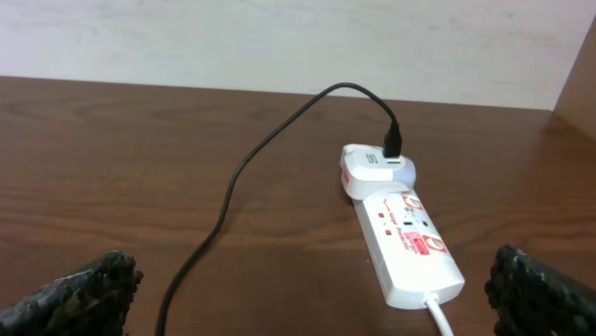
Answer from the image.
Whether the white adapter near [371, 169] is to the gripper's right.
yep

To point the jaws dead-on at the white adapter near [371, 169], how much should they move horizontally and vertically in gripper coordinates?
It's 6.3 cm to the right and 8.6 cm down in the gripper's frame.

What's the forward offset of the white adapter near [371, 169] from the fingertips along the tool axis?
23.4 cm or so.

